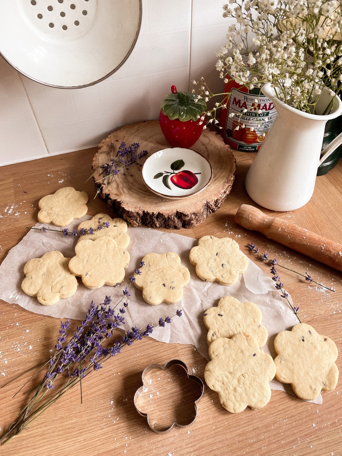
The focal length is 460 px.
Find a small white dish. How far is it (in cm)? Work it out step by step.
Location: (176, 173)
Endpoints: (141, 173), (211, 173)
Span in pixels = 211 - 141 = 70 px
Actual span ≈ 10.4 cm
Depth = focal length * actual span / span in pixels = 460 * 10.4 / 70 = 68.3 cm
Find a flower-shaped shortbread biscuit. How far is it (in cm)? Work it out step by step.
Location: (240, 372)
Endpoints: (225, 338), (253, 408)
Span in pixels = sqrt((253 - 225)^2 + (408 - 338)^2) = 75 px
Actual span ≈ 8.9 cm
Depth = focal length * actual span / span in pixels = 460 * 8.9 / 75 = 54.6 cm
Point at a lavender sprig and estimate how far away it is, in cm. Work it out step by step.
Location: (275, 262)
Endpoints: (246, 245), (334, 290)
Span in pixels = sqrt((334 - 246)^2 + (290 - 245)^2) = 99 px
Actual span ≈ 13.8 cm
Depth = focal length * actual span / span in pixels = 460 * 13.8 / 99 = 64.1 cm
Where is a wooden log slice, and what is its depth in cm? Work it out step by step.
Location: (154, 205)
Endpoints: (94, 174), (231, 186)
Span in pixels = sqrt((231 - 94)^2 + (186 - 174)^2) = 138 px
Actual span ≈ 20.1 cm
Depth = focal length * actual span / span in pixels = 460 * 20.1 / 138 = 67.0 cm
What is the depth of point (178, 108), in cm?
67.0
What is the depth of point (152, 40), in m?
0.68
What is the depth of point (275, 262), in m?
0.63
